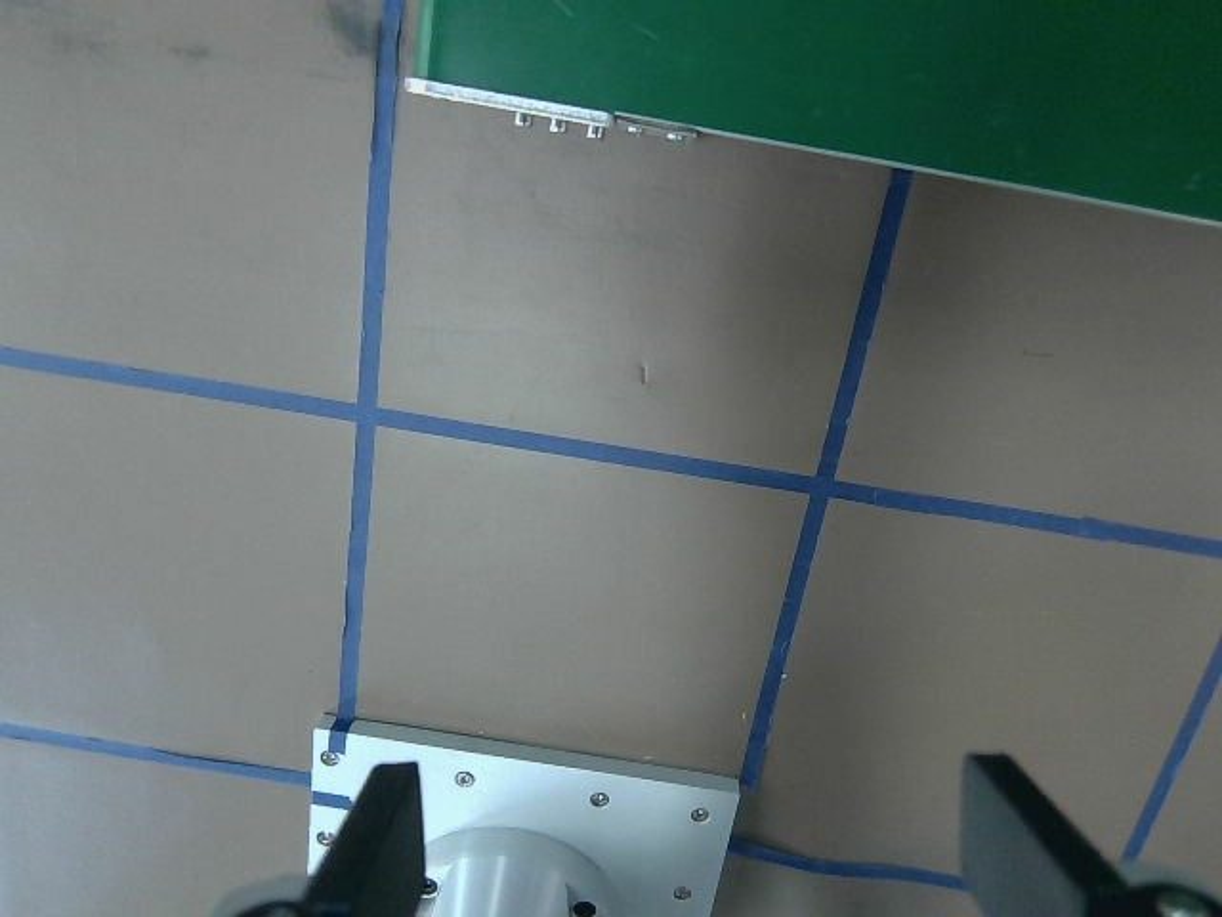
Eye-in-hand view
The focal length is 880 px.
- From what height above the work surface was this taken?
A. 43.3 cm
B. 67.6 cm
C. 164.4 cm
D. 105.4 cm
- A
